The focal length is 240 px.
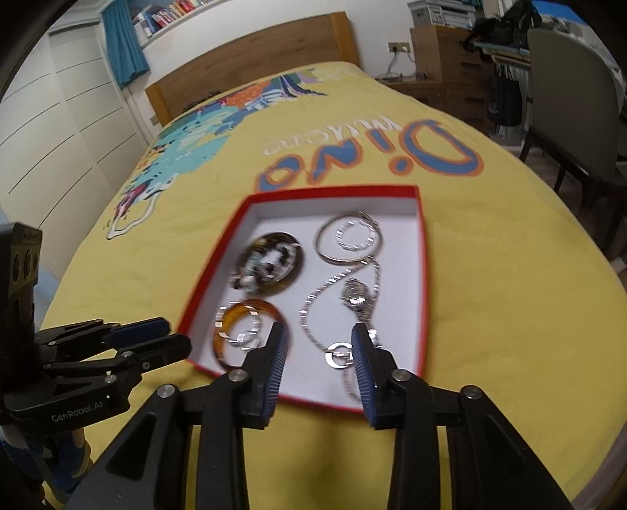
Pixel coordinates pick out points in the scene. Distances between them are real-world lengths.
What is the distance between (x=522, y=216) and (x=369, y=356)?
258mm

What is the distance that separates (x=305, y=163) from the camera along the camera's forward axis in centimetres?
36.2

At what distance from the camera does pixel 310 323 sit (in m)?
0.200

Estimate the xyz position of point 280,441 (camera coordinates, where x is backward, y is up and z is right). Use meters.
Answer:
(-0.136, -0.121, -0.026)

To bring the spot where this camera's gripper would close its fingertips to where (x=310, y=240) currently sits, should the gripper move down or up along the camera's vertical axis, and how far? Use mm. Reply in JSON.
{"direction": "up", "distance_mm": 66}

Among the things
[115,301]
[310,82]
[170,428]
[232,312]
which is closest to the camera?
[170,428]

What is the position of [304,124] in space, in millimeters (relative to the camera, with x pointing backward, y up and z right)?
(-523, 353, -35)

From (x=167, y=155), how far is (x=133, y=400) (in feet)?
3.278

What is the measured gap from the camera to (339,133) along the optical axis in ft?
1.374

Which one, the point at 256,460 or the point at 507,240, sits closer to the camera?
the point at 256,460

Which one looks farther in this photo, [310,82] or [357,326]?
[310,82]

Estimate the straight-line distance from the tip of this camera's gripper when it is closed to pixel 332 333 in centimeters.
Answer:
6.4

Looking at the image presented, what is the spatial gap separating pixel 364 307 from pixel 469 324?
88mm

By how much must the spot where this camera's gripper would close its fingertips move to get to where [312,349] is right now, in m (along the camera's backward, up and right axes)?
(-0.057, -0.029, -0.006)

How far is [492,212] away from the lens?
0.703 feet

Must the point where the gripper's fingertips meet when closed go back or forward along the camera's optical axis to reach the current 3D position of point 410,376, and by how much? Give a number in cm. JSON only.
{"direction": "back", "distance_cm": 5.4}

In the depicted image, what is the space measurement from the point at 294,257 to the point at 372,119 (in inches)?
15.54

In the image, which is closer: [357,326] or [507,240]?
[357,326]

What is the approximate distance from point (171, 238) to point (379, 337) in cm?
34.3

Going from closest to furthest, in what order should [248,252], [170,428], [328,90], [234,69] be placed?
1. [170,428]
2. [248,252]
3. [328,90]
4. [234,69]

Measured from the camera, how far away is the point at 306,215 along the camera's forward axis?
0.920 feet

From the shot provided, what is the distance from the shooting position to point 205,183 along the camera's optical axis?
42.8cm

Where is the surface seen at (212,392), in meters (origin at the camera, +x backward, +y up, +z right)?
(-0.066, -0.041, -0.034)

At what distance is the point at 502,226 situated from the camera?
200 millimetres

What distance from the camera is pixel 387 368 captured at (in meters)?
0.083

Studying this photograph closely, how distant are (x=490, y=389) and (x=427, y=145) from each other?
34.9 centimetres

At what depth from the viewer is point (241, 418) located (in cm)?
6.3
